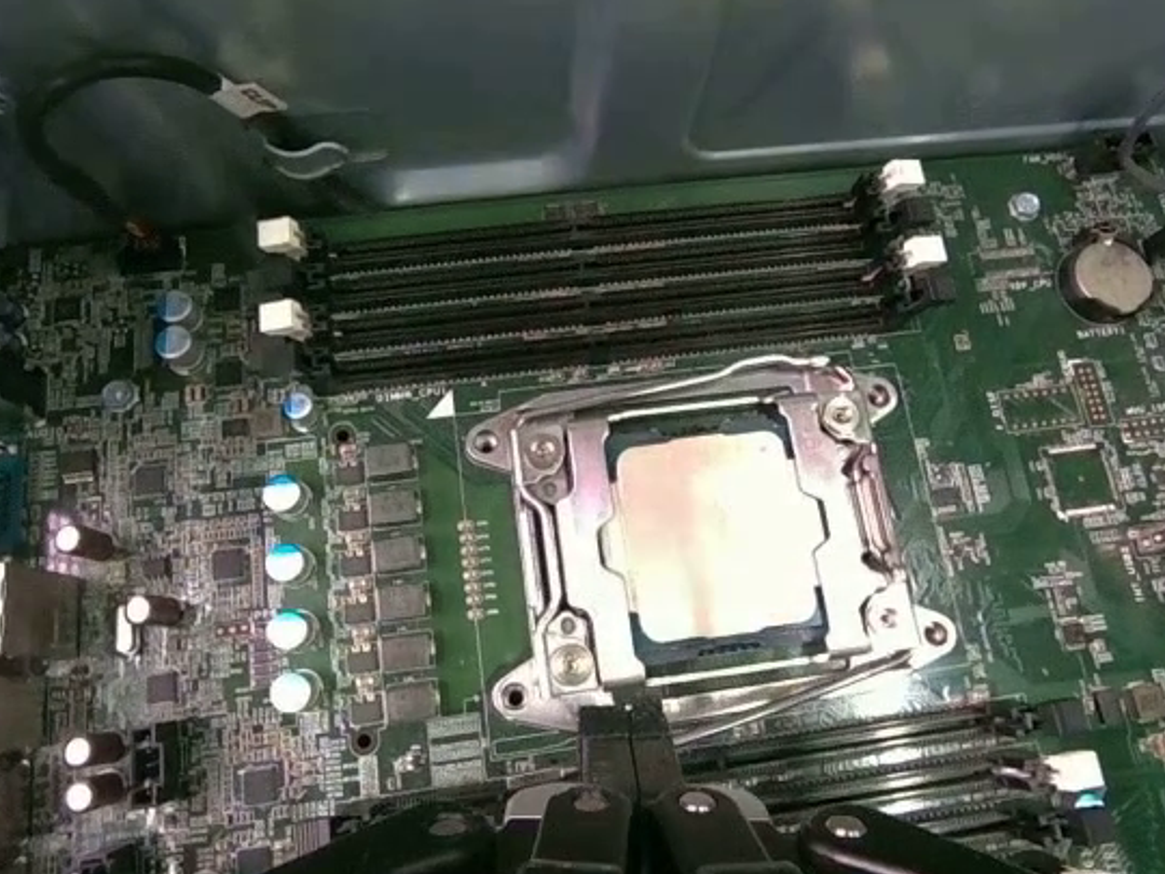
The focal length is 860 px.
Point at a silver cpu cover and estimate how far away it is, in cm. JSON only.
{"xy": [697, 510], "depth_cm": 18.7}
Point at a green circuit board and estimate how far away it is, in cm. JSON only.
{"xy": [1047, 434], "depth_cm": 20.6}
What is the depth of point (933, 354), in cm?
21.0
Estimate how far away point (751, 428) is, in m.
0.20
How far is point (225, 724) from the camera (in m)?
0.18
